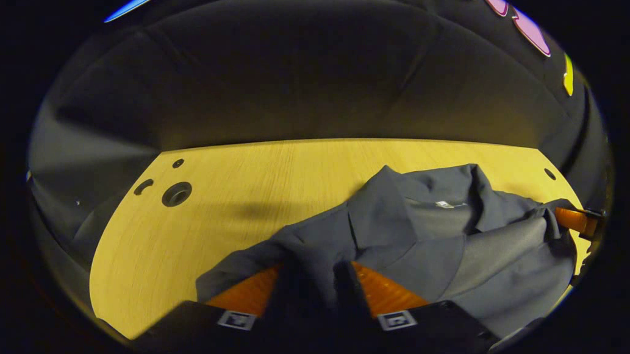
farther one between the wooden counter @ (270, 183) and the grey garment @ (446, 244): The wooden counter.
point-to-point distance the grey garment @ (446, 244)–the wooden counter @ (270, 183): 8 inches.
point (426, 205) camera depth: 8 inches.
